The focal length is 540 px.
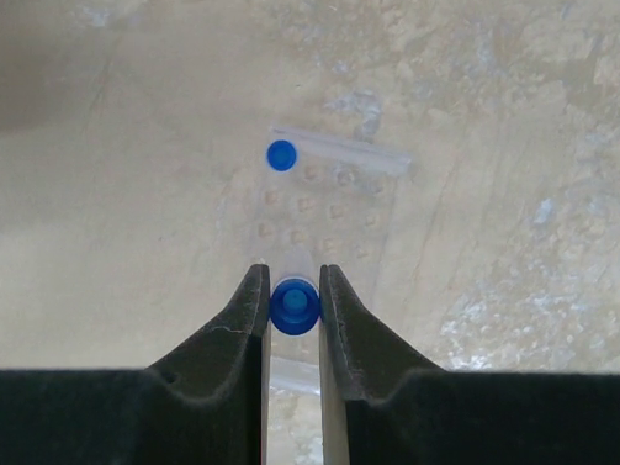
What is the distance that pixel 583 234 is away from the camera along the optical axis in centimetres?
31.6

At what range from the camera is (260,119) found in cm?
30.4

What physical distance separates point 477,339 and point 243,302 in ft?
0.78

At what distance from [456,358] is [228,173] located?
171 millimetres

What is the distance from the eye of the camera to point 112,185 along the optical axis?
30.1 centimetres

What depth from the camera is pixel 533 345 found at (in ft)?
1.04

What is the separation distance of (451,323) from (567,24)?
18.8 cm

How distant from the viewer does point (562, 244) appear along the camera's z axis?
1.036 feet

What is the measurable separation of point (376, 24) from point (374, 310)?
165 millimetres

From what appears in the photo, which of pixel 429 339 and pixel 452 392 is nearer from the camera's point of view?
pixel 452 392

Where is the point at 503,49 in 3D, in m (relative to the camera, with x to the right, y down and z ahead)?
(0.112, -0.106, 0.309)

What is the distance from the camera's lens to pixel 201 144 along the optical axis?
303 millimetres

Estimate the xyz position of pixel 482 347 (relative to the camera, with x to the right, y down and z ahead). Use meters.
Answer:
(0.101, 0.067, 0.316)

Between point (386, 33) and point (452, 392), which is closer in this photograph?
point (452, 392)

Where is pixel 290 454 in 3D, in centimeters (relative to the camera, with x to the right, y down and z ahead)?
(-1.2, 12.9, 31.3)

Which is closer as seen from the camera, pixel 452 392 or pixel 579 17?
pixel 452 392

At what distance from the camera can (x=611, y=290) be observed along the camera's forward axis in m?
0.32

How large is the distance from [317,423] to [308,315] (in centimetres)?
21.3

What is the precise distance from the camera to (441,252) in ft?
1.03

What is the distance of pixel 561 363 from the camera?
319mm

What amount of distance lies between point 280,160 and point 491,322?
171 mm
